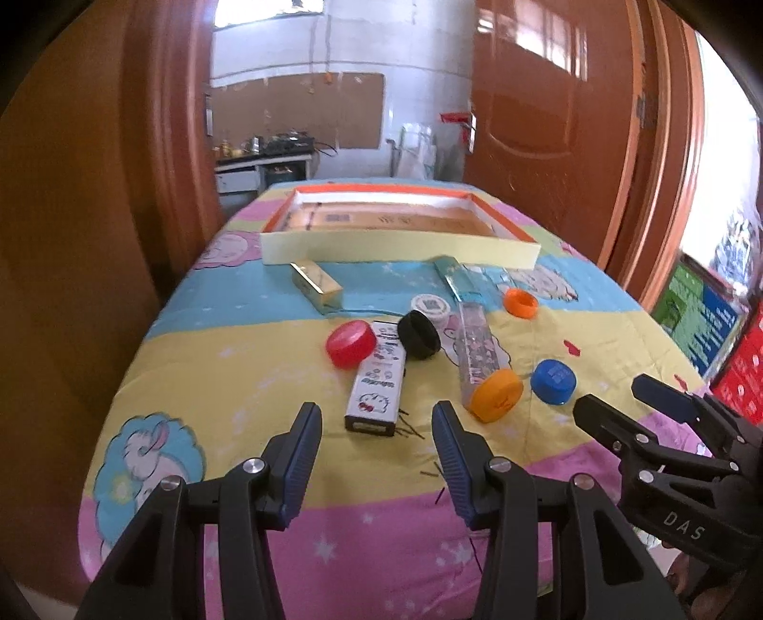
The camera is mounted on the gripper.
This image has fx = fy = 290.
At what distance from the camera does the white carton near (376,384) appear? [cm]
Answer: Depth: 14.9 centimetres.
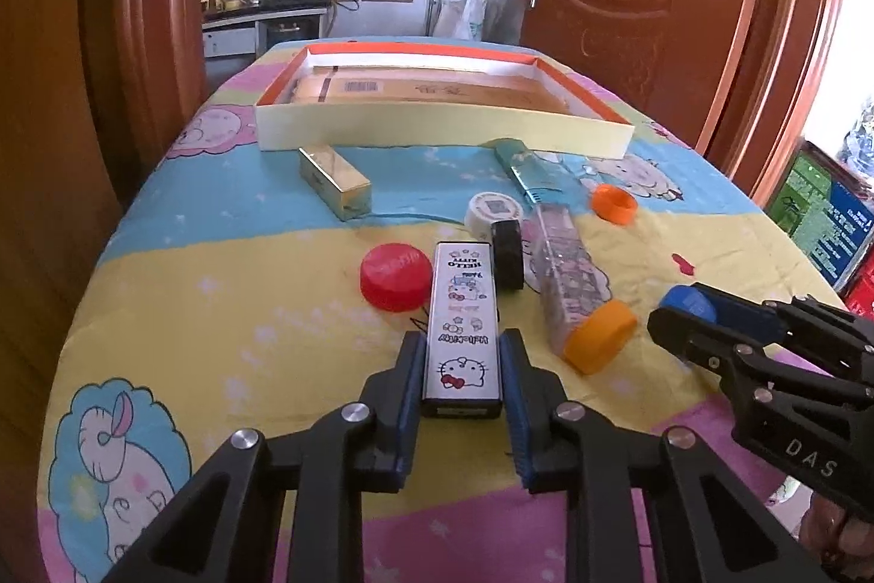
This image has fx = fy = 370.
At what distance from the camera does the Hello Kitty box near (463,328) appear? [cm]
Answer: Depth: 12.1 centimetres.
